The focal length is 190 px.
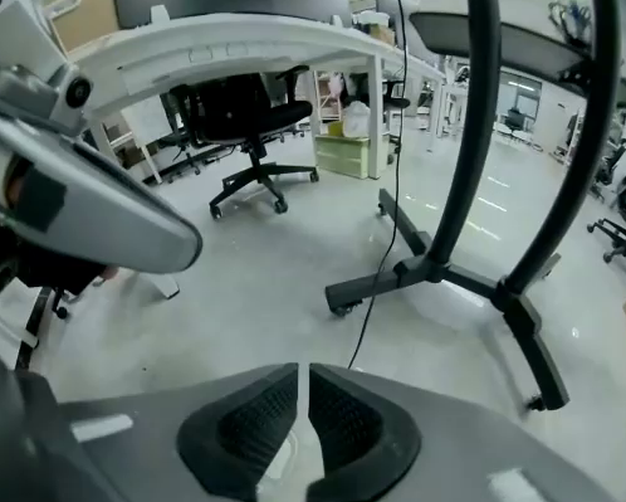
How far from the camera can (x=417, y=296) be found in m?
0.48

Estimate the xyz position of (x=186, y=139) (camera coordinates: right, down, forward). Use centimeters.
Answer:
(-120.4, -112.3, 151.5)

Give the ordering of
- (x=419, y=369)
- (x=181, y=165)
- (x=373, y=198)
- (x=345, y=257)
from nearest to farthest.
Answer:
(x=419, y=369) < (x=345, y=257) < (x=373, y=198) < (x=181, y=165)

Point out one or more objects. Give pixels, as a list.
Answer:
- cable (368, 312)

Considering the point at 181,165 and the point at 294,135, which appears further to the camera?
the point at 294,135

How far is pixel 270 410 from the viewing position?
0.218ft

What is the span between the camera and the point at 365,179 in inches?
43.23

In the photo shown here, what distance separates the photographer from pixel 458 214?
31.7 cm

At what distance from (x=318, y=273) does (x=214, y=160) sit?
2.26 meters

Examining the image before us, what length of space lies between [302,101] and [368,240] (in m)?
0.68

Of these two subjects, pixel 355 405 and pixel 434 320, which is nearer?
pixel 355 405

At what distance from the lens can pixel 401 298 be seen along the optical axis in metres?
0.48

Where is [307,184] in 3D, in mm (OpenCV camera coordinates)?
(-32, -395, 1102)

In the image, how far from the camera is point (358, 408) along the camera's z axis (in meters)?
0.06

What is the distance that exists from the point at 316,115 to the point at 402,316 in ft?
4.25

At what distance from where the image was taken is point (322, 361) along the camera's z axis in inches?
14.63

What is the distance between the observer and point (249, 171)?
0.97 m

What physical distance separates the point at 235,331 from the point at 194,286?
260mm
